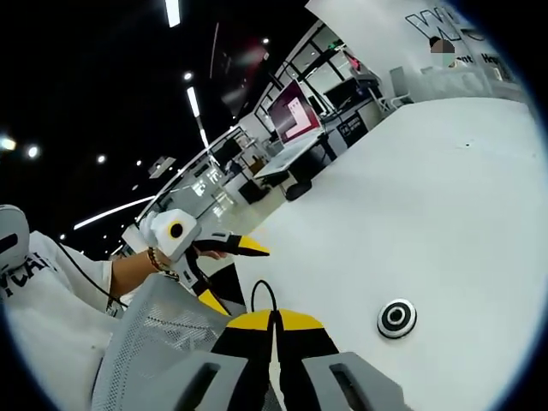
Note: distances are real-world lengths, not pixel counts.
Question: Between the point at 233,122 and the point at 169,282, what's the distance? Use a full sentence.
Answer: The point at 233,122 and the point at 169,282 sit about 505.5 cm from each other.

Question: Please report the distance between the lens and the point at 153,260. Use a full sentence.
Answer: The range from the camera to the point at 153,260 is 28.2 cm.

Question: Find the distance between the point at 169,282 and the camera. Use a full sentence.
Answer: From where the picture was taken, the point at 169,282 is about 27.0 cm away.

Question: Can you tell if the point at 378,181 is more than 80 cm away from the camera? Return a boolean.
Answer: false

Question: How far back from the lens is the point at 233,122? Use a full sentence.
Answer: The depth of the point at 233,122 is 440.1 cm.

